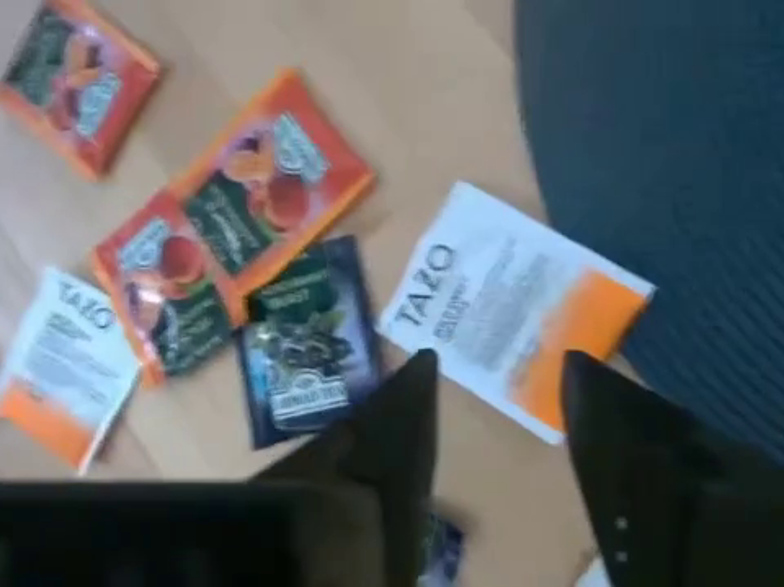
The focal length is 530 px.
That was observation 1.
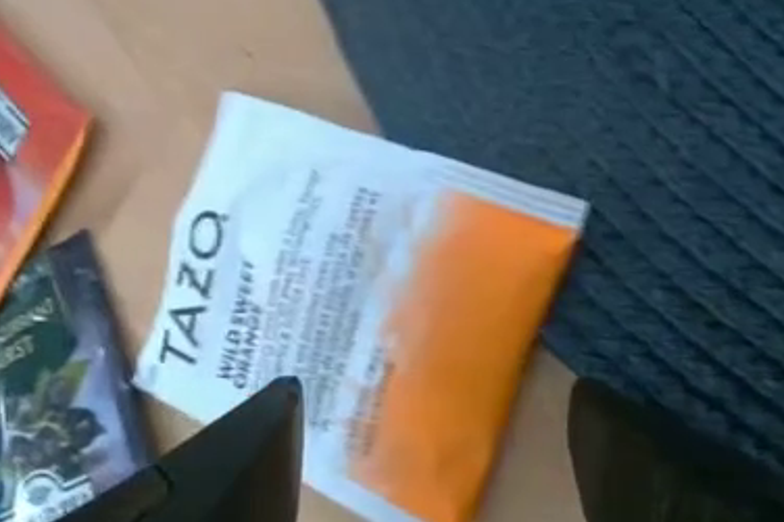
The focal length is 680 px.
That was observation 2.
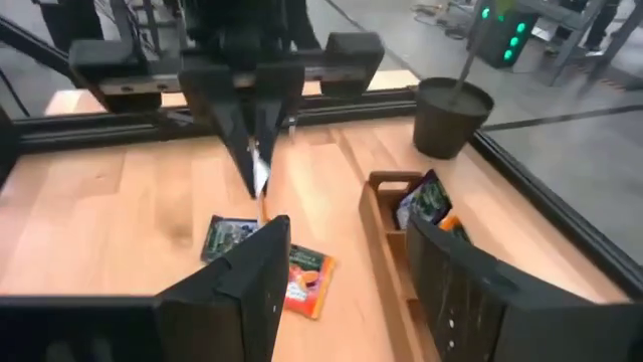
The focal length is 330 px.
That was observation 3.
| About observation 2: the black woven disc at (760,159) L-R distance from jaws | 1.7 inches to the right |
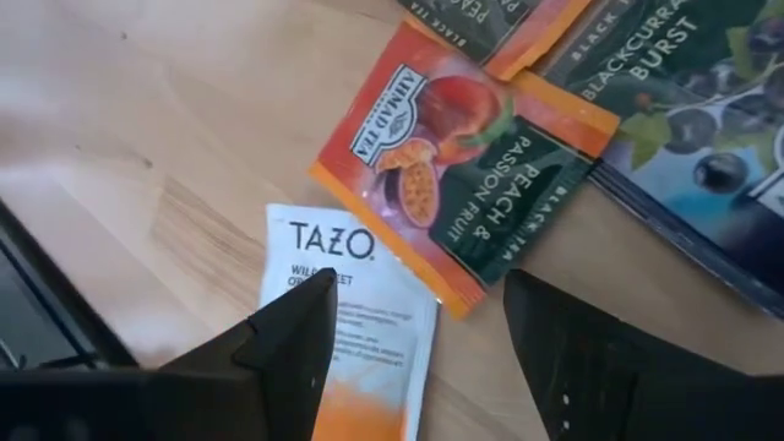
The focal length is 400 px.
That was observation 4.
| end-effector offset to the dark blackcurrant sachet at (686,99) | 2.3 inches to the right; 1.9 inches up; 0.0 inches back |
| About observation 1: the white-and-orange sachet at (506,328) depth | 7.6 inches |
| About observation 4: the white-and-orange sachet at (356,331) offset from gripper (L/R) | 0.8 inches to the left |
